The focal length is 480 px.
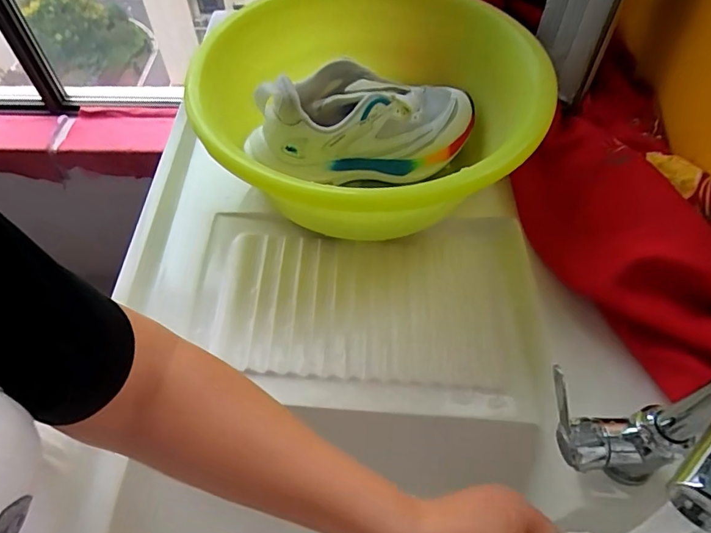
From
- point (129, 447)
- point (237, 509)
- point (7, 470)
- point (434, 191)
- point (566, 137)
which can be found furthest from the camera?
point (566, 137)

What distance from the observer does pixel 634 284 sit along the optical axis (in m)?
0.479

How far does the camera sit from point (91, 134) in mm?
1134

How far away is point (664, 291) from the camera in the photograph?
0.473 metres

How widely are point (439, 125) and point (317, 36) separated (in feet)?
0.899

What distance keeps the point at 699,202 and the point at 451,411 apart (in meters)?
0.337

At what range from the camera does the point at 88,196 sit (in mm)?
1192

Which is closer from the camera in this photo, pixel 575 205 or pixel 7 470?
pixel 7 470

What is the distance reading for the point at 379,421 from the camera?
0.483m

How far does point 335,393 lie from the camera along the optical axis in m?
0.480

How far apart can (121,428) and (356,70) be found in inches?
16.83

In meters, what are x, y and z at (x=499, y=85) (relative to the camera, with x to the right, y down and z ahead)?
(0.184, -0.234, 0.625)

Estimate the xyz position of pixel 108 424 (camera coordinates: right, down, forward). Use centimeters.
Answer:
(-16.6, 10.6, 31.1)

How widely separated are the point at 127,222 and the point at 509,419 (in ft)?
3.643

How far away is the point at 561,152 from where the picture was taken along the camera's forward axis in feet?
1.996

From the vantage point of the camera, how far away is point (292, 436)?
331mm

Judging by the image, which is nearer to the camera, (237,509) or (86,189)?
(237,509)

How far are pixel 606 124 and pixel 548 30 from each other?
0.196m

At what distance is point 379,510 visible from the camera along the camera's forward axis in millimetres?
324

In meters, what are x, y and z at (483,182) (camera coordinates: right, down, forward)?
(0.117, -0.078, 0.449)

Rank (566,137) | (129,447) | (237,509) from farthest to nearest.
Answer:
1. (566,137)
2. (237,509)
3. (129,447)

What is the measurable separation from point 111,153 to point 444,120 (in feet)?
2.898

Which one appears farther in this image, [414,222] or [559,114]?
[559,114]
